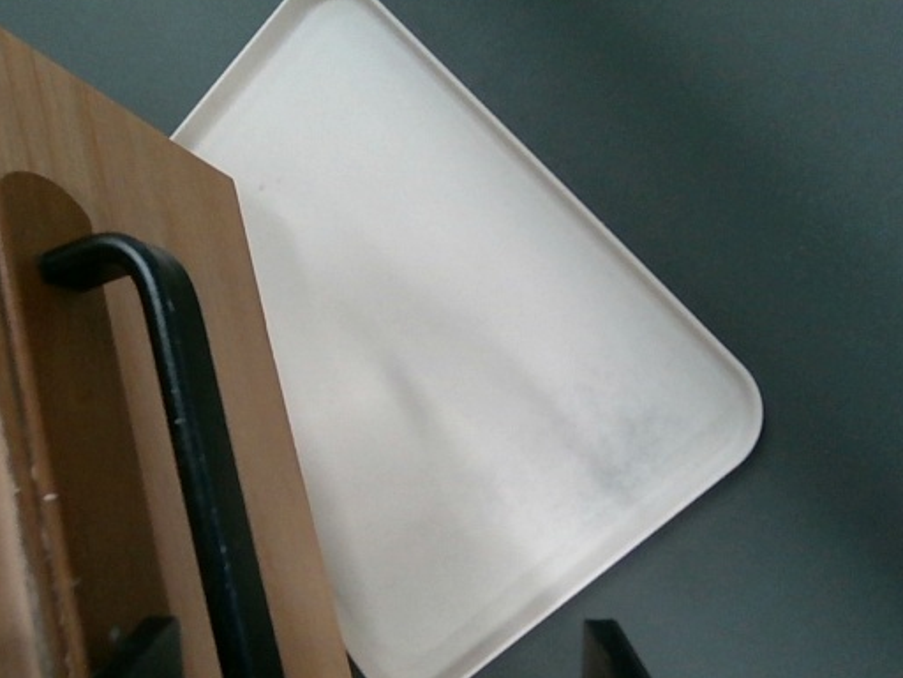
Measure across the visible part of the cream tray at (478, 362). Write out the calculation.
True size ≈ 38.9 cm
Opposite edges: (175, 133), (602, 571)
Apparent size = √((602 − 175)² + (571 − 133)²) = 612 px
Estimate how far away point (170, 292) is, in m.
0.162
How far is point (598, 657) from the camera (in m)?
0.122
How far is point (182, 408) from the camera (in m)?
0.156
